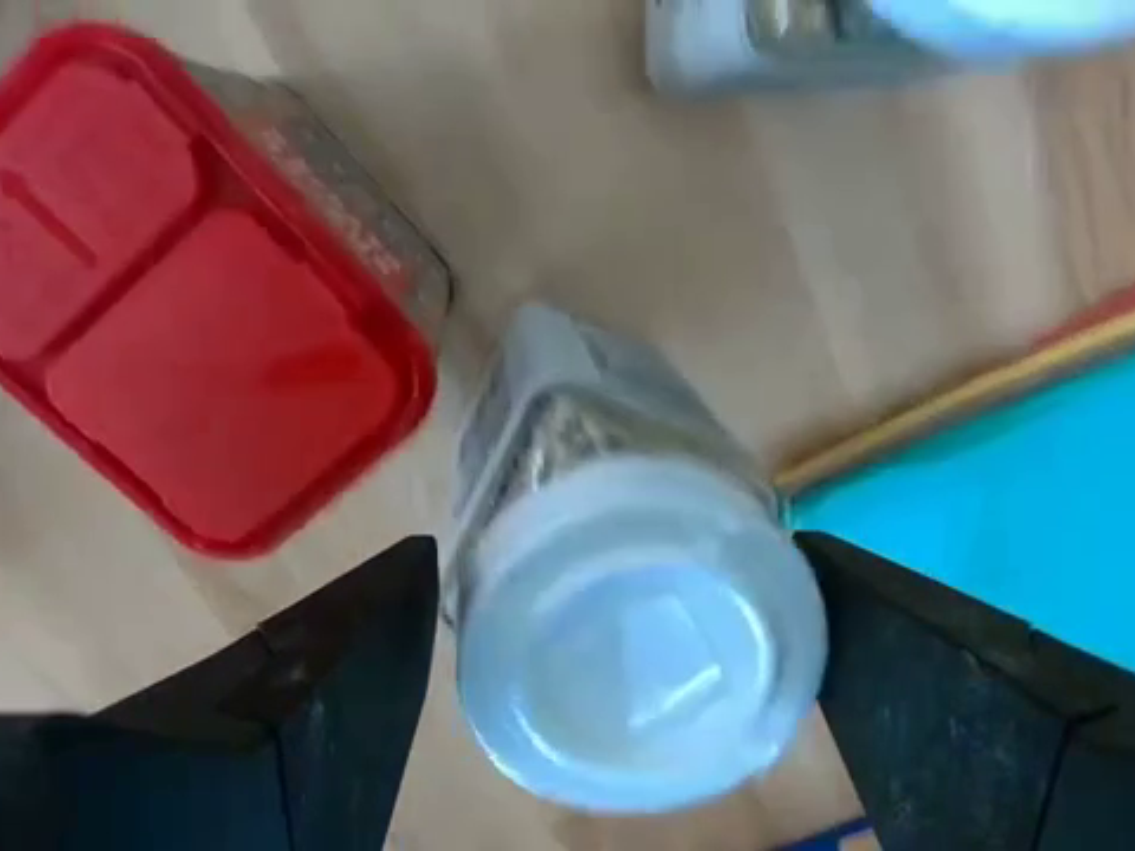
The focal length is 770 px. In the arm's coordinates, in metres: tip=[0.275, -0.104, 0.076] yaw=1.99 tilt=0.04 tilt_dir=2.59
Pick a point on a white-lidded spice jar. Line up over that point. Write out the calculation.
White-lidded spice jar: pixel (632, 637)
Going straight down, the gripper lands at: (607, 565)
Error right in the image ≈ 0.001 m
Error up in the image ≈ 0.002 m
Image right, in the arm's axes = (cos(yaw), sin(yaw)) = (cos(1.99), sin(1.99)) = (-0.407, 0.913)
Image up, in the arm's axes = (-sin(yaw), cos(yaw)) = (-0.913, -0.407)
Move = error right × image right + error up × image up = 0.001 × (-0.407, 0.913) + 0.002 × (-0.913, -0.407) = (-0.002, 0.000) m
New position = tip + move = (0.275, -0.104) + (-0.002, 0.000) = (0.273, -0.104) m
Distance to move = √((-0.002)² + 0.000²) = 0.002 m
Lined up before the move (within 0.02 m)? 0.002 < 0.02, so yes
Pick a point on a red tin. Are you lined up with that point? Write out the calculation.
Red tin: pixel (154, 282)
Going straight down, the gripper lands at: (607, 565)
Error right in the image ≈ -0.058 m
Error up in the image ≈ 0.041 m
Image right, in the arm's axes = (cos(yaw), sin(yaw)) = (cos(1.99), sin(1.99)) = (-0.407, 0.913)
Image up, in the arm's axes = (-sin(yaw), cos(yaw)) = (-0.913, -0.407)
Move = error right × image right + error up × image up = -0.058 × (-0.407, 0.913) + 0.041 × (-0.913, -0.407) = (-0.014, -0.070) m
New position = tip + move = (0.275, -0.104) + (-0.014, -0.070) = (0.261, -0.174) m
Distance to move = √((-0.014)² + (-0.070)²) = 0.071 m
Lined up (within 0.02 m)? 0.071 ≥ 0.02, so no
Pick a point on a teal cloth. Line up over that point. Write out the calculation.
Teal cloth: pixel (1100, 521)
Going straight down, the gripper lands at: (607, 565)
Error right in the image ≈ 0.136 m
Error up in the image ≈ -0.031 m (as if seen from straight overhead; perspective puts the point's pixel above the landing spot)
Image right, in the arm's axes = (cos(yaw), sin(yaw)) = (cos(1.99), sin(1.99)) = (-0.407, 0.913)
Image up, in the arm's axes = (-sin(yaw), cos(yaw)) = (-0.913, -0.407)
Move = error right × image right + error up × image up = 0.136 × (-0.407, 0.913) + (-0.031) × (-0.913, -0.407) = (-0.027, 0.137) m
New position = tip + move = (0.275, -0.104) + (-0.027, 0.137) = (0.248, 0.033) m
Distance to move = √((-0.027)² + 0.137²) = 0.140 m
Lined up before the move (within 0.02 m)? 0.140 ≥ 0.02, so no
